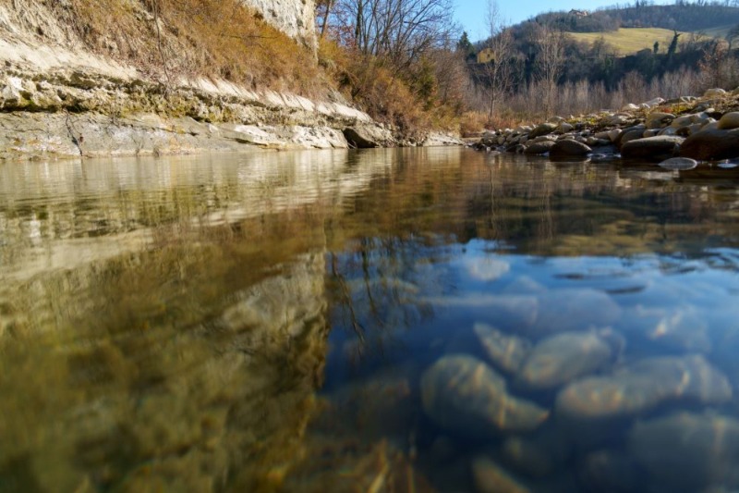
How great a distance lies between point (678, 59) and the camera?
194 feet

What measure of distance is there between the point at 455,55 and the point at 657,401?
97.4 ft

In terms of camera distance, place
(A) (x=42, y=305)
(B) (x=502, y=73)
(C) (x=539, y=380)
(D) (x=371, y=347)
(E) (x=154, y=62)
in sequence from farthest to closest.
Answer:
(B) (x=502, y=73) → (E) (x=154, y=62) → (A) (x=42, y=305) → (D) (x=371, y=347) → (C) (x=539, y=380)

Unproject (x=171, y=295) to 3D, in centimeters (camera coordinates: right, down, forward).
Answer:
(-53, 13, 111)

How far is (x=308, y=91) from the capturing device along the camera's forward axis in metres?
12.9

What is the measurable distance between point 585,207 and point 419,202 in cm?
94

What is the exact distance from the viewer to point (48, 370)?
2.52 ft

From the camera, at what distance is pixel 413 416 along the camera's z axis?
0.64 m

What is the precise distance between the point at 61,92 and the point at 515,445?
8012 mm

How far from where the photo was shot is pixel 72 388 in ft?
2.33

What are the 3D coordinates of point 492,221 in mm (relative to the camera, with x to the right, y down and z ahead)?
(600, -121, 2004)

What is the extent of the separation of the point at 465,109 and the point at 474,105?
809 centimetres

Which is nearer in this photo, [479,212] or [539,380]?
[539,380]

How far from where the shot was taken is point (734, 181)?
3.02 m

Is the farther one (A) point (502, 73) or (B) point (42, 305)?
(A) point (502, 73)

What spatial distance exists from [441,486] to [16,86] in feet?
24.8

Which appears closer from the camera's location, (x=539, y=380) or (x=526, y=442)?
(x=526, y=442)

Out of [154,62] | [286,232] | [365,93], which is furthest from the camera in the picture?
[365,93]

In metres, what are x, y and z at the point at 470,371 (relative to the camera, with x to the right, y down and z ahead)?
(0.19, 0.23, 0.76)

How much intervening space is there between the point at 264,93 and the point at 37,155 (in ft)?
18.9

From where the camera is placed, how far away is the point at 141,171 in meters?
4.63

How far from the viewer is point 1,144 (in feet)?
18.5

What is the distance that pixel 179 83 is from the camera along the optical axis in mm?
8289
